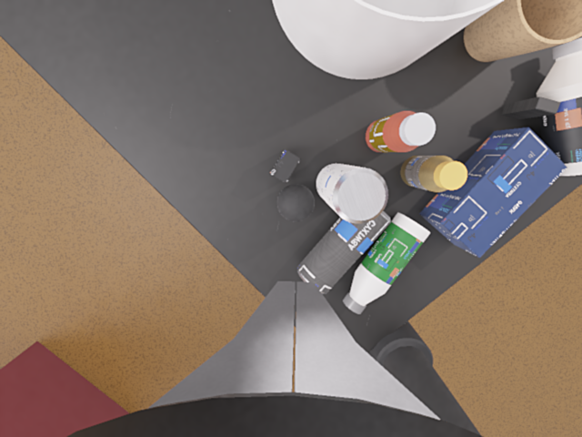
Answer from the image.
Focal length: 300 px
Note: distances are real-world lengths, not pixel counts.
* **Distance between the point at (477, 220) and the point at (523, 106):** 148 mm
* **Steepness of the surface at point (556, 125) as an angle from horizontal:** 76 degrees
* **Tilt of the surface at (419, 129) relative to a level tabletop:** 0 degrees
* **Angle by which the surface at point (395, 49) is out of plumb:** 0 degrees
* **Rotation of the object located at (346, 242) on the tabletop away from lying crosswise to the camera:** 50 degrees
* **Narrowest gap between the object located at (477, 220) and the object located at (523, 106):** 22 mm
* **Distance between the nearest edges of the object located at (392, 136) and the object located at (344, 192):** 39 mm
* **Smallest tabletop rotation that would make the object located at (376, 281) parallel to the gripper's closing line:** 58 degrees
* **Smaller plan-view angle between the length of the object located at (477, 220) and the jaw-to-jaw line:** 52 degrees
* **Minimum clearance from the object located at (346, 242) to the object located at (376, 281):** 6 mm
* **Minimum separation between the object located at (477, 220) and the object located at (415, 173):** 25 mm
